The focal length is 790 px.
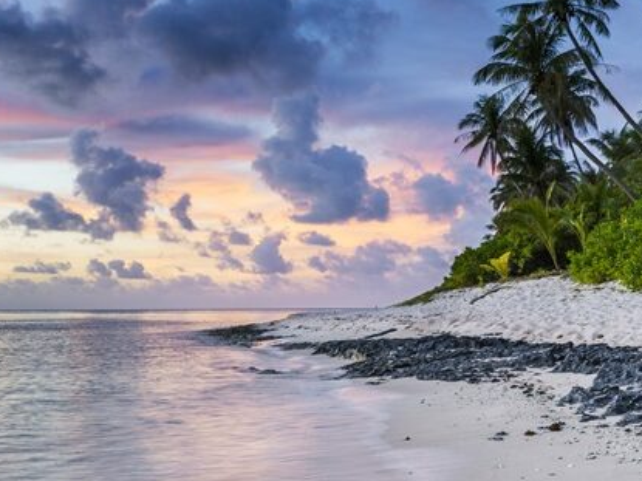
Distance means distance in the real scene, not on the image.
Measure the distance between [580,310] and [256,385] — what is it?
813 cm

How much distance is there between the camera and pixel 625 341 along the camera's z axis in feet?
39.8

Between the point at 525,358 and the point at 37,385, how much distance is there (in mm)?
10362

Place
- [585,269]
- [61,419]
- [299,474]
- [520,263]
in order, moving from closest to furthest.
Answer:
[299,474] → [61,419] → [585,269] → [520,263]

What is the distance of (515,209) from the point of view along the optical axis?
3546 centimetres

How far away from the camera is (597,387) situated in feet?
29.5

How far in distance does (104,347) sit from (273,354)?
454 inches

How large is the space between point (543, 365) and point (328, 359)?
899 centimetres

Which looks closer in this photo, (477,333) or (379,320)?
(477,333)

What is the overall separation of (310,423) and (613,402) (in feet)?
12.4

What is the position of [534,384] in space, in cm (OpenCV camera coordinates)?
(291, 196, 1058)

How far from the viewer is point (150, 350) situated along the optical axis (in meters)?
30.0

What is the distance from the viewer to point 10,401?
46.5 feet

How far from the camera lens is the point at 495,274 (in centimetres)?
4073

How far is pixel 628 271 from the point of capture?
21.4 m

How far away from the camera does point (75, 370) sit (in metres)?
21.2

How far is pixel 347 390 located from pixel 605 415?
6218mm

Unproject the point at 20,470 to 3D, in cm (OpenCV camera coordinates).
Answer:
(-297, 229, 779)

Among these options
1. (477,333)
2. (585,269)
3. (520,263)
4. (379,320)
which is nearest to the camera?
(477,333)

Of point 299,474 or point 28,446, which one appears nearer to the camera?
point 299,474

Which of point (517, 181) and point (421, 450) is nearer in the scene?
point (421, 450)

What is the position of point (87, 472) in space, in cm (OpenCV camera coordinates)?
(-225, 224, 756)

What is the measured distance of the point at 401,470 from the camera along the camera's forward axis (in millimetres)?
6701
